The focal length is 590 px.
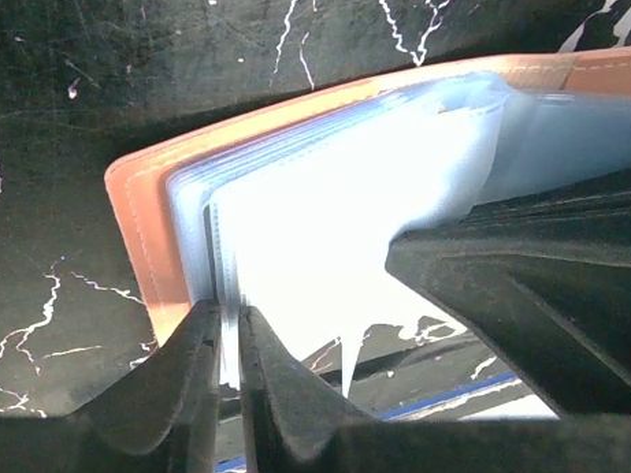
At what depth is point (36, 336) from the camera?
150 millimetres

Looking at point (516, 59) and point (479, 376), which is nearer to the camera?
point (516, 59)

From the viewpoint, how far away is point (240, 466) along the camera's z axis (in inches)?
12.39

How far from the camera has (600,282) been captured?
134 millimetres

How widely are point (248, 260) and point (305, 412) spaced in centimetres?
6.7

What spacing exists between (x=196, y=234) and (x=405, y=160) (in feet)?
0.162

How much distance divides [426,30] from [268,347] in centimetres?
6.9

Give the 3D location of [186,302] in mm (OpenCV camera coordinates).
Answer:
(-34, 17, 152)

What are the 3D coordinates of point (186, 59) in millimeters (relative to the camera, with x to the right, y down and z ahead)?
(-23, -31, 102)

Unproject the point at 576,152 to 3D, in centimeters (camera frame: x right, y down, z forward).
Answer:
(5.8, -1.9, 14.2)

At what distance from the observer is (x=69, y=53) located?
3.61 inches

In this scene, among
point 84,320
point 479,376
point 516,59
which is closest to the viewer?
point 516,59

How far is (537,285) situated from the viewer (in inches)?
5.69

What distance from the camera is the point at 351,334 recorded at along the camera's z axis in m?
0.212

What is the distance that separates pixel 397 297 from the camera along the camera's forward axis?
200 millimetres

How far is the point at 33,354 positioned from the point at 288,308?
73 millimetres

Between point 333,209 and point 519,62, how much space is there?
0.051 m

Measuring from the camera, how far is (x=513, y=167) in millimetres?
147

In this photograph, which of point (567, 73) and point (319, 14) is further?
point (567, 73)

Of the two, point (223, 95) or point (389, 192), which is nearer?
point (223, 95)

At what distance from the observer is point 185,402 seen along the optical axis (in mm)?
83

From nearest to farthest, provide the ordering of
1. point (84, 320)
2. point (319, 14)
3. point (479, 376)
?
1. point (319, 14)
2. point (84, 320)
3. point (479, 376)
